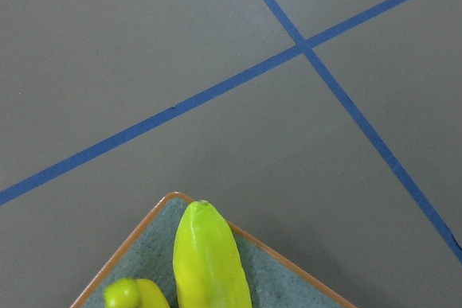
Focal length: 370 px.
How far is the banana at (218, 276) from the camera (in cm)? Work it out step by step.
Real size ≈ 3.6 cm
Edge pixels: (177, 285), (243, 271)
Size in the image = √((243 - 177)² + (285 - 271)²) = 67 px
Depth = focal length · real size / size in the image = 370 · 3.6 / 67 = 19.9 cm
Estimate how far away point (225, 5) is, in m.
0.351
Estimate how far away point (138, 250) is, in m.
0.219
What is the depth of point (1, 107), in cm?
29.8
